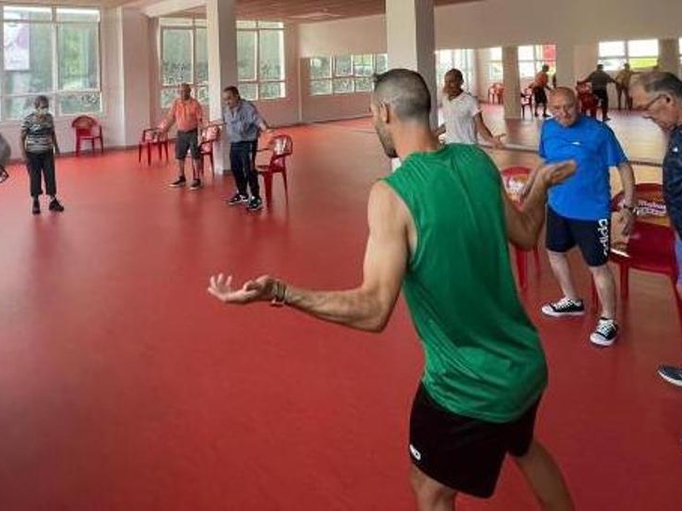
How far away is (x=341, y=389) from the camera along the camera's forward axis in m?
3.61

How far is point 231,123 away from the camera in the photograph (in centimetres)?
900

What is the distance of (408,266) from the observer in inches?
65.6

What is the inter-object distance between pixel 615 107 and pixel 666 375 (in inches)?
889

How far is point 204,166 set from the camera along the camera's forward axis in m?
13.2

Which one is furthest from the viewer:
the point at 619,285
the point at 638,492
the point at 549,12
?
the point at 549,12

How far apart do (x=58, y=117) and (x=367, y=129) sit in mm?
8155

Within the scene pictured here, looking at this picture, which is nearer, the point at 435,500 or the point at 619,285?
the point at 435,500

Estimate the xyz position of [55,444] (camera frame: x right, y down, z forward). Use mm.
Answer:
(-1204, 797, 3042)

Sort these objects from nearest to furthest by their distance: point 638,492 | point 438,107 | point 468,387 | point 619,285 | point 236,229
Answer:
point 468,387
point 638,492
point 619,285
point 236,229
point 438,107

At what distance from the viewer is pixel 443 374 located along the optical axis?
1756 mm

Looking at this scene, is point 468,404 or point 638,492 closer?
point 468,404

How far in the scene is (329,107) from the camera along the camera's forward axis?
2310 cm

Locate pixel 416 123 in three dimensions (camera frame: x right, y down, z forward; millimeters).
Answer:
(178, -315, 1781)

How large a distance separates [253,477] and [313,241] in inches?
170

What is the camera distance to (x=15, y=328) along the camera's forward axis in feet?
15.1

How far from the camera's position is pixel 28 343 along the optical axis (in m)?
4.32

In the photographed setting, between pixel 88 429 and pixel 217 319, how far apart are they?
1686 mm

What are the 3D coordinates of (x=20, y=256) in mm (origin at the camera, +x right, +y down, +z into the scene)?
(-2932, 13, 6592)

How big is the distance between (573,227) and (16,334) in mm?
3389

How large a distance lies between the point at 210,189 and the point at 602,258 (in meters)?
7.28

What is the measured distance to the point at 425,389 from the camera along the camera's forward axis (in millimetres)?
1835

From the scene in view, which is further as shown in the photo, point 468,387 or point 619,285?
point 619,285
